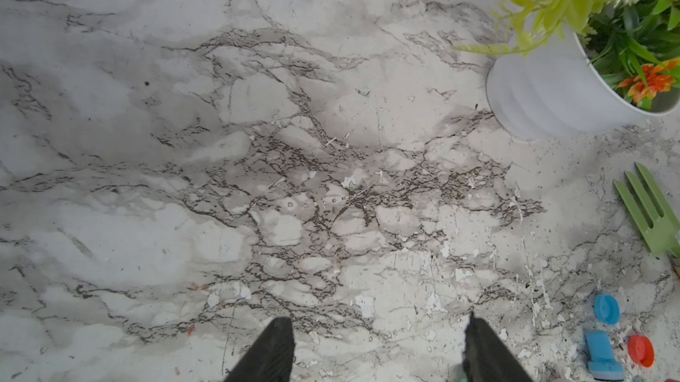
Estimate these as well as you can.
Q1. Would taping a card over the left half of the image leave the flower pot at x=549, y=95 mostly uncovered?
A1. Yes.

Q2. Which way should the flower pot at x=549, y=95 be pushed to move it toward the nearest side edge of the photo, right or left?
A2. Right.

